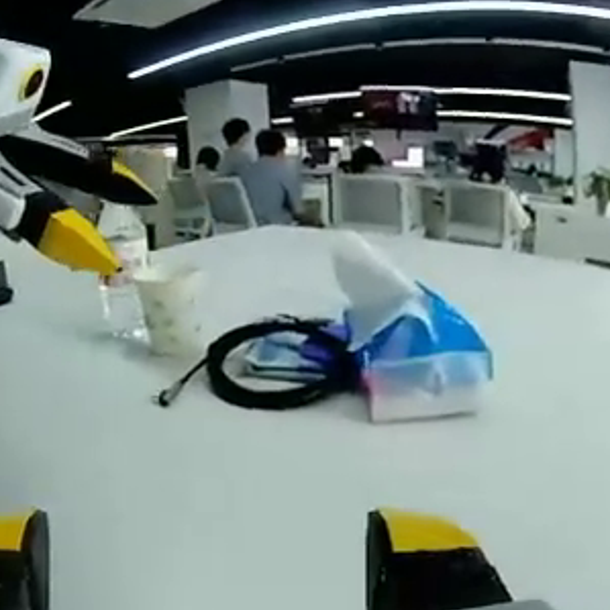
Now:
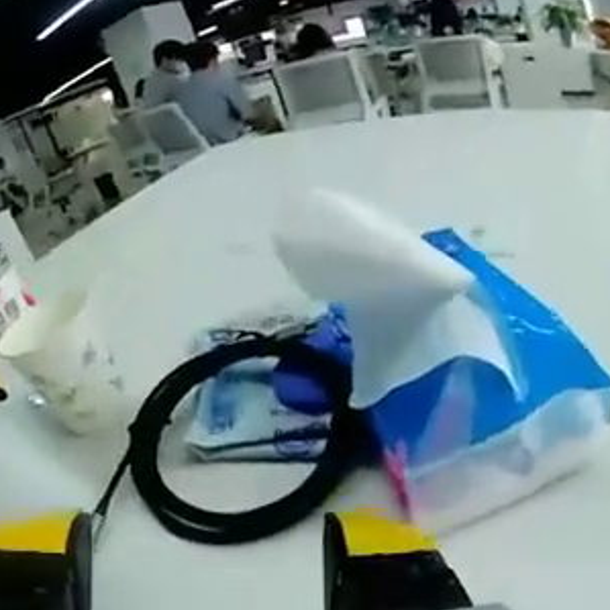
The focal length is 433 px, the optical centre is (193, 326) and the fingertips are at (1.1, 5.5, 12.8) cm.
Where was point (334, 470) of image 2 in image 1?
[330, 388]
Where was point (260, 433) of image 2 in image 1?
[289, 365]
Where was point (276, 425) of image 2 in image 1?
[299, 363]
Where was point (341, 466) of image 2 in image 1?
[335, 388]
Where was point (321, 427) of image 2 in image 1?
[325, 369]
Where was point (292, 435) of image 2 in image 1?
[308, 369]
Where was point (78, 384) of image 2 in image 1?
[177, 318]
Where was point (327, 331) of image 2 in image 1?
[337, 325]
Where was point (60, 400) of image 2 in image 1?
[162, 324]
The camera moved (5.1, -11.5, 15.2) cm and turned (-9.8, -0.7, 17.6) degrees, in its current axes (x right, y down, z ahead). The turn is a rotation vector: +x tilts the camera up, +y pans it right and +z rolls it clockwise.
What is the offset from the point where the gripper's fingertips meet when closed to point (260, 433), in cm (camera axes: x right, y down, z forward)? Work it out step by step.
Same point in image 1: (289, 365)
Lens distortion: small
Without the rotation = (289, 365) rotated by (9.8, 0.7, -17.6) degrees = (291, 260)
Parallax in y = 260 - 433 = -173 px
Pixels from centre = 260 - 326 = -66 px
Depth = (focal length × move down - pixels from centre × move ahead) / parallax = (433 × (-11.5) - (-66) × 15.2) / (-173) = (-4979.5 - (-1003.2)) / (-173) = -3976.3 / (-173) = 23.0 cm
Right of the camera ≈ 3.7 cm
Down from the camera ≈ 5.9 cm
From the fingertips = (right, down, depth) - fingertips = (3.7, 5.9, 23.0) - (1.1, 5.5, 12.8) = (2.6, 0.4, 10.2) cm
Between the fingers? no
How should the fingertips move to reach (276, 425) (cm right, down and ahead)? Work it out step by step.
Same point in image 1: (299, 363)
Lens distortion: small
Without the rotation = (299, 363) rotated by (9.8, 0.7, -17.6) degrees = (300, 255)
Parallax in y = 255 - 425 = -170 px
Pixels from centre = 255 - 326 = -71 px
Depth = (focal length × move down - pixels from centre × move ahead) / parallax = (433 × (-11.5) - (-71) × 15.2) / (-170) = (-4979.5 - (-1079.2)) / (-170) = -3900.3 / (-170) = 22.9 cm
Right of the camera ≈ 4.5 cm
Down from the camera ≈ 5.4 cm
From the fingertips = (right, down, depth) - fingertips = (4.5, 5.4, 22.9) - (1.1, 5.5, 12.8) = (3.4, -0.1, 10.1) cm
Between the fingers? no
